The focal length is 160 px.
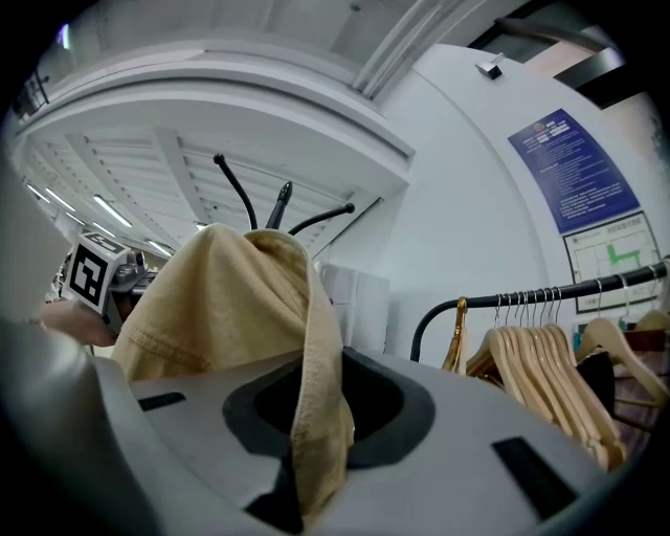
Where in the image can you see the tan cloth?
(314,419)

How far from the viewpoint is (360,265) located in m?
1.230

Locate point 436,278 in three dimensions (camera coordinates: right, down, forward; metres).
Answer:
(0.434, 0.038, 0.615)

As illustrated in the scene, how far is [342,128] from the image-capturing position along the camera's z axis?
783mm

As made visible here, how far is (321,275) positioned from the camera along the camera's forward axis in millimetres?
606

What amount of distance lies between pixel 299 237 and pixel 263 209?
0.759 metres

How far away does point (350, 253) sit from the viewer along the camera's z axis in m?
1.458

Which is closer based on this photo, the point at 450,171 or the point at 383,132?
the point at 450,171

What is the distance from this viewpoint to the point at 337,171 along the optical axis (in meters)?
0.935

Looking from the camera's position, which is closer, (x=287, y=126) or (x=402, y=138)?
(x=287, y=126)

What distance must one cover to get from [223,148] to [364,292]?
5.283 feet

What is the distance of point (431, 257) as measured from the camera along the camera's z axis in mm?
661

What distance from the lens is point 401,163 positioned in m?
0.941

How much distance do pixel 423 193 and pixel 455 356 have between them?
2.770 feet

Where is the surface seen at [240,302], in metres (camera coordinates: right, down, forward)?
(-0.074, 0.025, 0.112)

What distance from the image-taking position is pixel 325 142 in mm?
746

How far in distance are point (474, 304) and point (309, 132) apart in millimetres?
1019

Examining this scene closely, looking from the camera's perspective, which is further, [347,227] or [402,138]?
[347,227]
